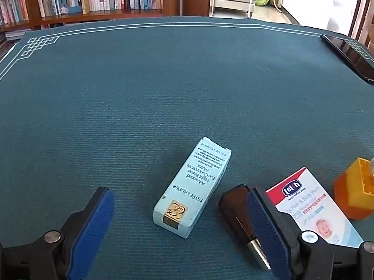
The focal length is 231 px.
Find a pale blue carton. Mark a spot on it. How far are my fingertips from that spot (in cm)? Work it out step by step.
Where the fingertips would meet: pixel (178, 191), depth ≈ 13.1 cm
Pale blue carton: pixel (193, 185), depth ≈ 13.9 cm
Forward = object depth - fingertip depth = 13.9 - 13.1 = 0.8 cm
Right of the fingertips ≈ 0.9 cm
Down from the fingertips ≈ -0.2 cm
Straight-line distance = sqrt(forward^2 + right^2 + down^2) = sqrt(0.8^2 + 0.9^2 + (-0.2)^2) = 1.2 cm
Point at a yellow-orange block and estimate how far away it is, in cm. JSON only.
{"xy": [358, 193], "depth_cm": 11.8}
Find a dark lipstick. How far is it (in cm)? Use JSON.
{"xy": [242, 225], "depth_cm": 12.8}
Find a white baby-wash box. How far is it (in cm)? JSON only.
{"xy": [313, 212], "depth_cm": 12.3}
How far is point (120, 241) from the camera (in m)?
0.134
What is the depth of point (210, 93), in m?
0.239
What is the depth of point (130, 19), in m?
0.391
